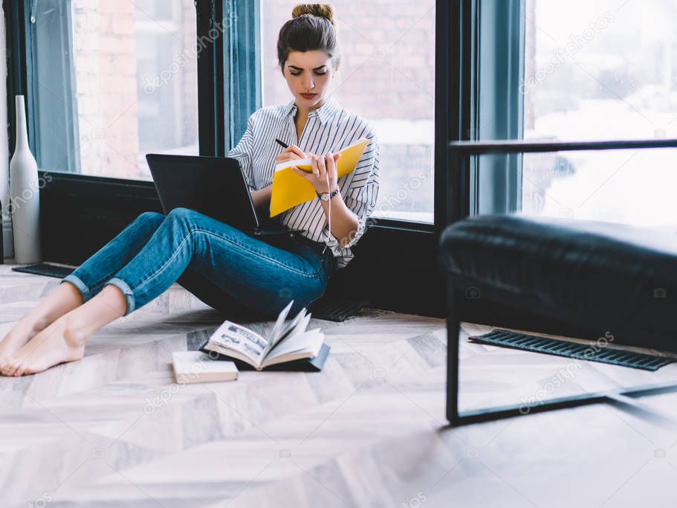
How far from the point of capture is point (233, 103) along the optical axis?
3.32 meters

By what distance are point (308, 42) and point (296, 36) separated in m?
0.04

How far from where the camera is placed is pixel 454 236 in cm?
162

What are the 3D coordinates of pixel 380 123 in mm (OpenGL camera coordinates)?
(146, 451, -2924)

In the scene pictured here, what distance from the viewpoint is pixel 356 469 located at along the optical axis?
157 centimetres

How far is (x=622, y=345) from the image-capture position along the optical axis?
2.42m

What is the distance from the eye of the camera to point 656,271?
1271 millimetres

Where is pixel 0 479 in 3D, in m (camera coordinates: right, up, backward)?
(-0.60, -0.40, -1.51)

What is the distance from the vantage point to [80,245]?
3.83m

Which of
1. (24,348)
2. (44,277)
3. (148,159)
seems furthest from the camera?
(44,277)

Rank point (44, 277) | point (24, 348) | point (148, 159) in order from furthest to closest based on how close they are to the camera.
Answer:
point (44, 277), point (148, 159), point (24, 348)

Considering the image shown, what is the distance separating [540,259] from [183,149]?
7.80 feet

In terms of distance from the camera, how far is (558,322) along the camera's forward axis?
99.6 inches

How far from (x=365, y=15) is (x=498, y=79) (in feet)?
1.77

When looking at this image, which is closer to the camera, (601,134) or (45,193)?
(601,134)

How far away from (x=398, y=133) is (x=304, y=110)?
368 millimetres

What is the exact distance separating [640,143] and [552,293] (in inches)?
20.6

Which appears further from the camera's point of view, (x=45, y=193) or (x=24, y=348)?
(x=45, y=193)

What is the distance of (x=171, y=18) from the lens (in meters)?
3.45

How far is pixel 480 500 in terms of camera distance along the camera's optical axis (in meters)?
1.43

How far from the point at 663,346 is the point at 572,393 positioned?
0.68 metres

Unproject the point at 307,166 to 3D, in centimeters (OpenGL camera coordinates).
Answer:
(-8, 24, -228)

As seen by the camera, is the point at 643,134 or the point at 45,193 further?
the point at 45,193
